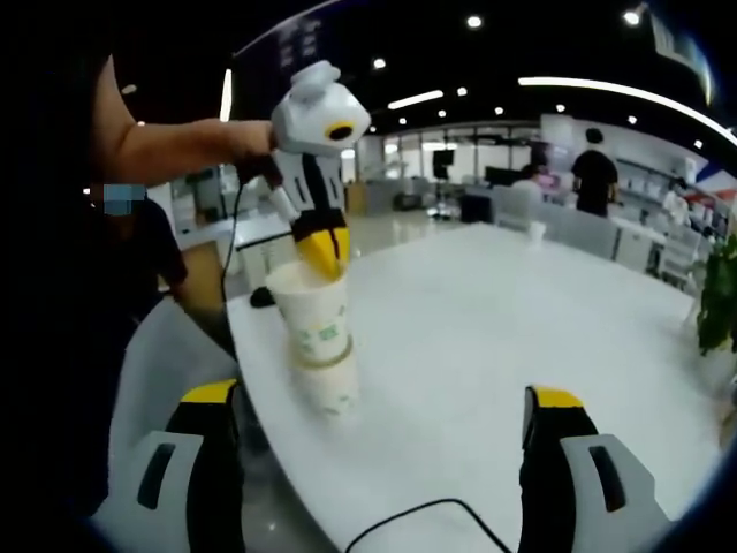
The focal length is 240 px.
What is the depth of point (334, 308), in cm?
20.4
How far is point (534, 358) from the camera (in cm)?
32.7
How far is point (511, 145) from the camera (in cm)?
454.4
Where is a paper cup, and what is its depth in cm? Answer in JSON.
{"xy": [313, 302], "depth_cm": 19.0}
